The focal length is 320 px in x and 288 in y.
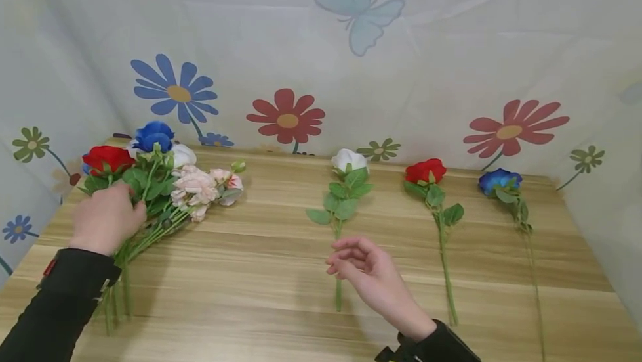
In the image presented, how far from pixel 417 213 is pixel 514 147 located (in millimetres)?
246

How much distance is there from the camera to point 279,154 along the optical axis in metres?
0.730

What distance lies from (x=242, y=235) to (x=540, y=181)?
649mm

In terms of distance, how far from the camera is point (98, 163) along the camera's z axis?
56.6cm

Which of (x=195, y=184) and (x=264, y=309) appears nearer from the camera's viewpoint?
(x=264, y=309)

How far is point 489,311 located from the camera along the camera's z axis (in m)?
0.510

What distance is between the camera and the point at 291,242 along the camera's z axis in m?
0.571

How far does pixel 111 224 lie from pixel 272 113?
34.9cm

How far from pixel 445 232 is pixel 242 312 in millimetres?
400

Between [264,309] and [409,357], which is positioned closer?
[409,357]

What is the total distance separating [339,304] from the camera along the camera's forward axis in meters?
0.501

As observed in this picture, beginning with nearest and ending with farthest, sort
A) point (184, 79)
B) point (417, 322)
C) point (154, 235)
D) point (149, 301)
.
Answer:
point (417, 322)
point (149, 301)
point (154, 235)
point (184, 79)

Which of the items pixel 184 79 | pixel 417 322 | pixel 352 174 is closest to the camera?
pixel 417 322

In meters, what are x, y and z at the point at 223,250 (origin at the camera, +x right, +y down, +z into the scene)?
(-0.170, 0.133, 0.545)

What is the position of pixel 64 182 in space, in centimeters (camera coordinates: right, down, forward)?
(-51.6, 0.2, 62.0)

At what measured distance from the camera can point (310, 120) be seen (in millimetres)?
639

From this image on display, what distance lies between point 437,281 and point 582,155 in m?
0.431

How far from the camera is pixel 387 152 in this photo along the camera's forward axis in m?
0.715

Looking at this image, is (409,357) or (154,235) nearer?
(409,357)

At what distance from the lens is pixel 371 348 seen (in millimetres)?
465

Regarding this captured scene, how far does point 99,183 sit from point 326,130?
17.38 inches

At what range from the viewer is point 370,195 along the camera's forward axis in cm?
66.9

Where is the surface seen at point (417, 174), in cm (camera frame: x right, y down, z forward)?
(20.0, -1.5, 68.4)
